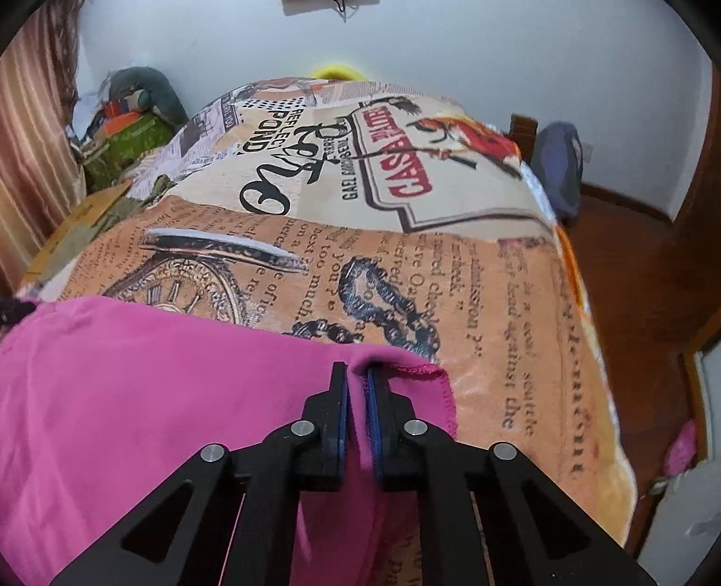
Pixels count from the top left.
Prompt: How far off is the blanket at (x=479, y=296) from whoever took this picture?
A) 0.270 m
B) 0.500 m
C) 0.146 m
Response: C) 0.146 m

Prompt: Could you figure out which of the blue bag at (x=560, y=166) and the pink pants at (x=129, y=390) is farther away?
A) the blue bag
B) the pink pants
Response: A) the blue bag

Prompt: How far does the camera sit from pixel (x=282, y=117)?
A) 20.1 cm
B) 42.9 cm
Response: B) 42.9 cm

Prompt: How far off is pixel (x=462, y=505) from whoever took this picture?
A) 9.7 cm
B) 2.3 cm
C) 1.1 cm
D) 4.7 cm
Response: D) 4.7 cm

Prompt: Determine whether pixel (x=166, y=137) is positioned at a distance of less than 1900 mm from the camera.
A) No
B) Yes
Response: B) Yes

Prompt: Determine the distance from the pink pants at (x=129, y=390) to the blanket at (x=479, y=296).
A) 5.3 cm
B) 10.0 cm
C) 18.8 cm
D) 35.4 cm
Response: C) 18.8 cm

